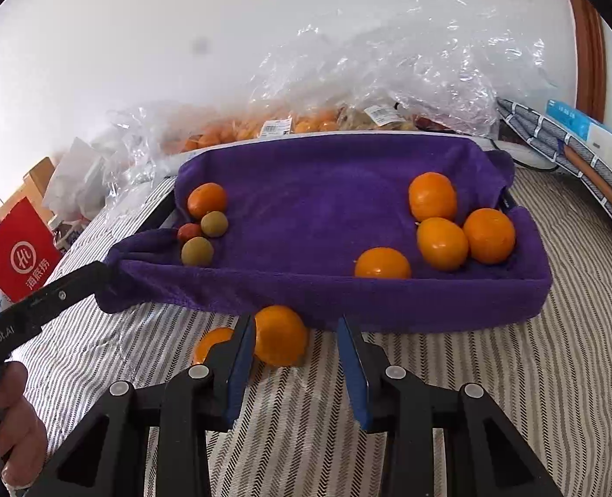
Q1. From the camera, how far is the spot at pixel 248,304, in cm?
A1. 16.1

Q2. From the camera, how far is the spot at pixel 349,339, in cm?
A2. 9.7

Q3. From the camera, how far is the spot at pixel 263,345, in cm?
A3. 13.1

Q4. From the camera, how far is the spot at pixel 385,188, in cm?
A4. 23.7

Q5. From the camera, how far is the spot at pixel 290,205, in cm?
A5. 25.1

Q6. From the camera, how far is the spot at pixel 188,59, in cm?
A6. 37.9

